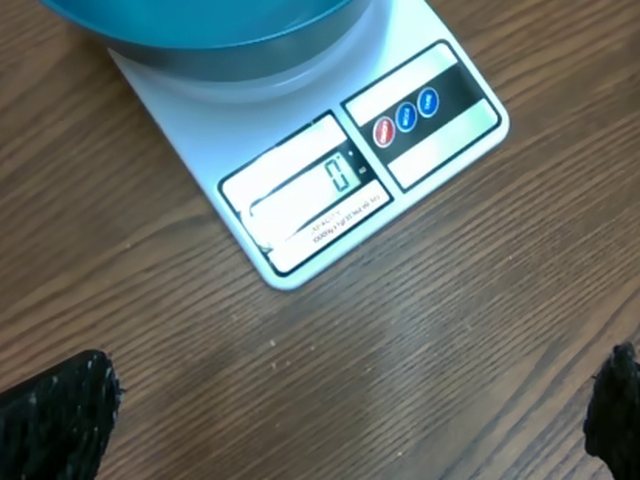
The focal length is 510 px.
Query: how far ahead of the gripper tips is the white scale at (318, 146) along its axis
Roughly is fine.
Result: Approx. 165 mm.
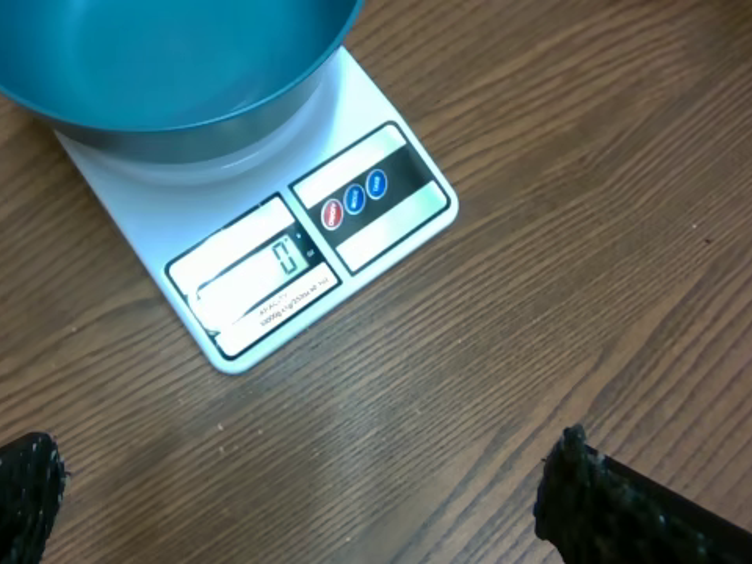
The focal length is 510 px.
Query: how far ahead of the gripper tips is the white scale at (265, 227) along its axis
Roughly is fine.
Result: Approx. 165 mm.
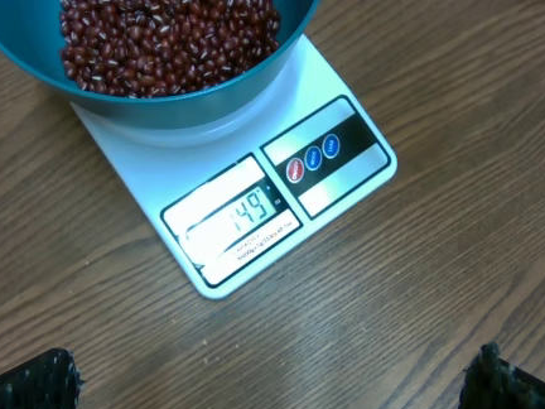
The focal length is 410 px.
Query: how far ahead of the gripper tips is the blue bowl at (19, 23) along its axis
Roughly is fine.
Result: Approx. 158 mm.
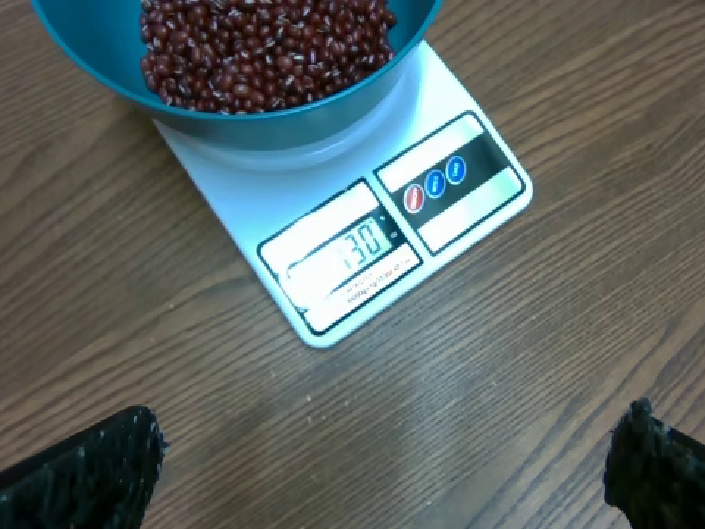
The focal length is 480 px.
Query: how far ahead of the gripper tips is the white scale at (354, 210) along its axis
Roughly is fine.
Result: Approx. 166 mm.
